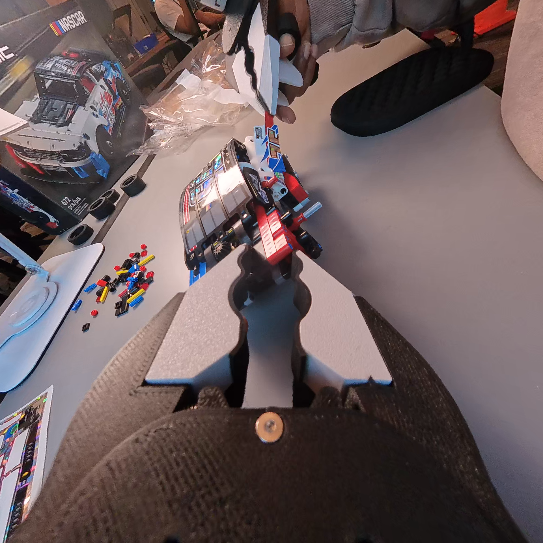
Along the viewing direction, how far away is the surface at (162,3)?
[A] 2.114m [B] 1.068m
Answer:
A
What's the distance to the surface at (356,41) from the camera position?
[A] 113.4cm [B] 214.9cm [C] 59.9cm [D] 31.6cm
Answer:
D
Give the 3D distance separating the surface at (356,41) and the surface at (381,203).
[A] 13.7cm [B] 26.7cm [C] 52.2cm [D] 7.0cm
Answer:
B
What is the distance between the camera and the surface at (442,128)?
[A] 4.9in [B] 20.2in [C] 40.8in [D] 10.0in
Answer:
D
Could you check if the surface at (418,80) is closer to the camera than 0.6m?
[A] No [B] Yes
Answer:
B
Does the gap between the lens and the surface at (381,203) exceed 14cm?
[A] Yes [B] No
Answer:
A
